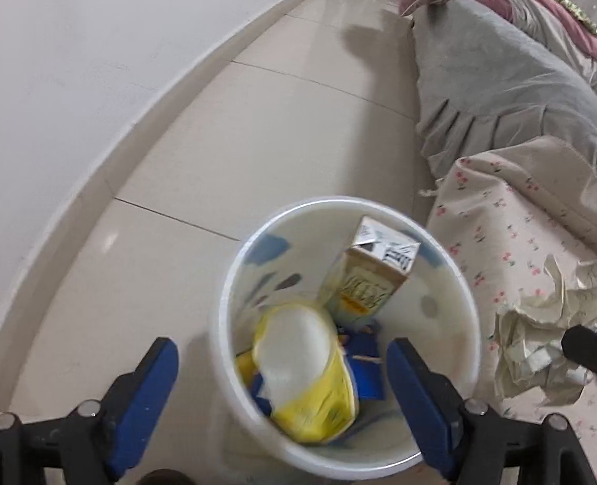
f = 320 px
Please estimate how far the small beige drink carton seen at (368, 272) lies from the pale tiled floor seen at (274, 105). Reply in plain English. Straight-line distance, the small beige drink carton seen at (368, 272) to the pale tiled floor seen at (274, 105): 66.3 centimeters.
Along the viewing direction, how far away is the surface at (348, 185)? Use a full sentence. From the viewpoint of this photo, the surface at (348, 185) is 66.3 centimeters away.
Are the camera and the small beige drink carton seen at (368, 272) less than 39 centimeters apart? Yes.
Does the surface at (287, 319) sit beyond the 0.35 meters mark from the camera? No.
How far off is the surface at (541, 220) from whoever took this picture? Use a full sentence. Looking through the camera, the surface at (541, 220) is about 26.1 centimeters away.
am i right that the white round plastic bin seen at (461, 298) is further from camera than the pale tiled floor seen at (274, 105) No.
